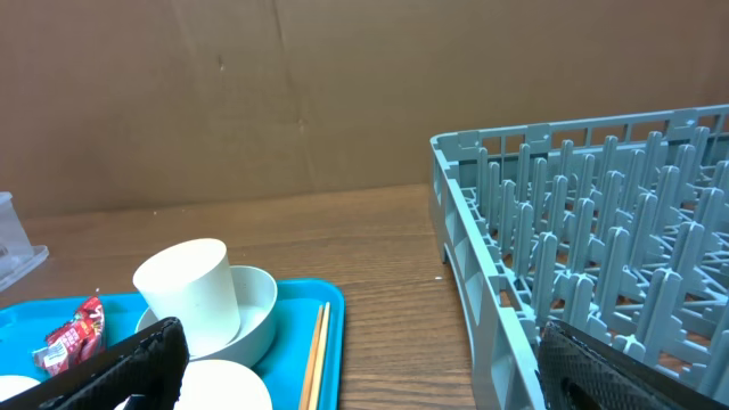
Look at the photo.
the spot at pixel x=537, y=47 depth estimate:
52.3 centimeters
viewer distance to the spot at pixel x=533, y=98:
55.3 centimeters
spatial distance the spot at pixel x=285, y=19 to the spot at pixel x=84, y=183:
47.5 centimeters
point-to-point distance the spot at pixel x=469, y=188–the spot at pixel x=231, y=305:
34.3 centimeters
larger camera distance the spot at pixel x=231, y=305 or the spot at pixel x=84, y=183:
the spot at pixel x=84, y=183
